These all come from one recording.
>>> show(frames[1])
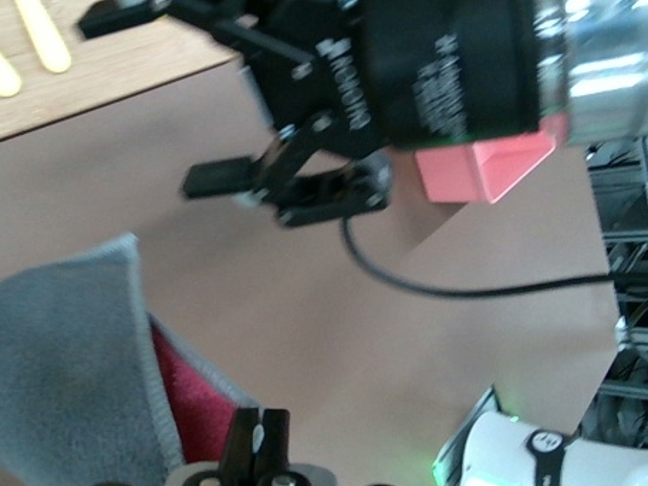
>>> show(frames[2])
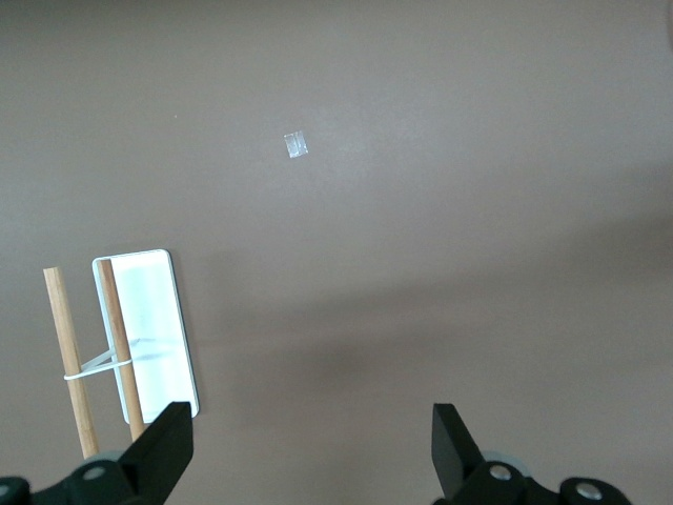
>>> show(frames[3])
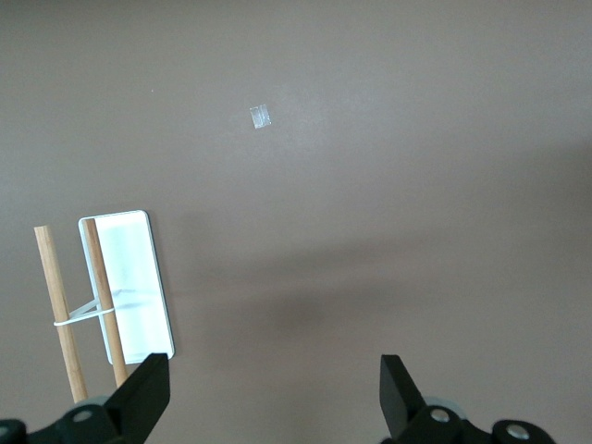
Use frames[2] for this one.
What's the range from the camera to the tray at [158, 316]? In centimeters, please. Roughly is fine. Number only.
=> 56
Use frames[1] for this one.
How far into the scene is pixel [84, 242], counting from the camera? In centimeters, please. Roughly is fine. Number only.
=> 45
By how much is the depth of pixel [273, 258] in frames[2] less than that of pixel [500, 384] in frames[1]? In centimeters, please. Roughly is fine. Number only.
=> 38
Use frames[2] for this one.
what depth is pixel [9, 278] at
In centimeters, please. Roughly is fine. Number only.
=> 57
